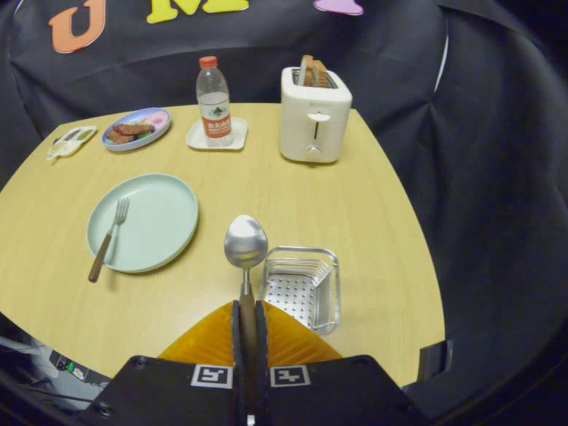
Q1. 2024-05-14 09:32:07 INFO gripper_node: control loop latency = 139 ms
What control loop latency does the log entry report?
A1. 139 ms

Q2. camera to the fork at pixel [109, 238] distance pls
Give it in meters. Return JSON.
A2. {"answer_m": 0.291}

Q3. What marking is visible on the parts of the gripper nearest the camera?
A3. Square black-and-white fiducial markers are visible on the gripper.

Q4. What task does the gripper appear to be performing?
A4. The gripper appears to be picking up or moving a spoon at a table set with food and tableware.

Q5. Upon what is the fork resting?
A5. The fork is resting partly on the pale green plate, with its handle extending over the edge.

